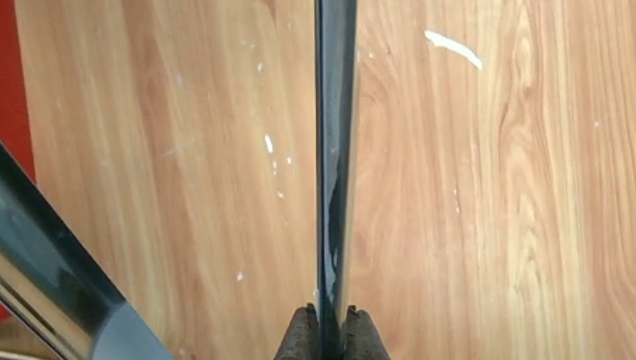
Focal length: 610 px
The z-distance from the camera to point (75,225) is 31.4 cm.
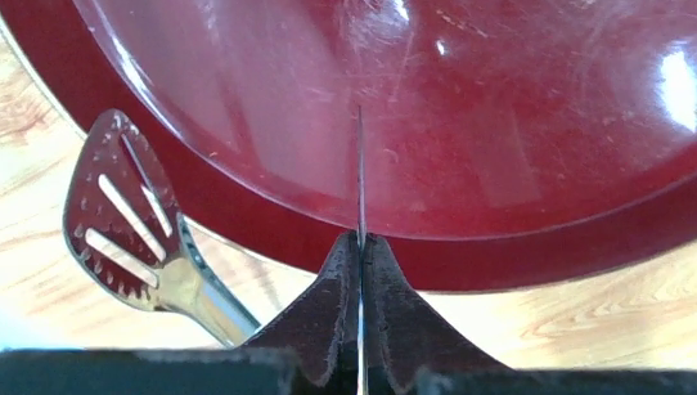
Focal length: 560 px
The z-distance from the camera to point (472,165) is 22.7 cm.
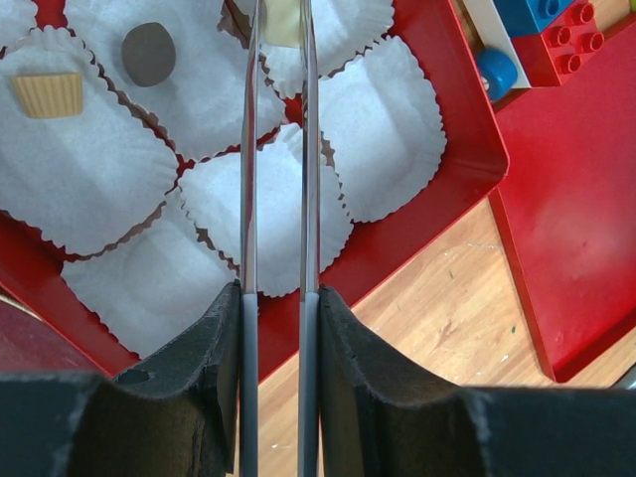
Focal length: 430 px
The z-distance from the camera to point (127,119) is 18.4 cm.
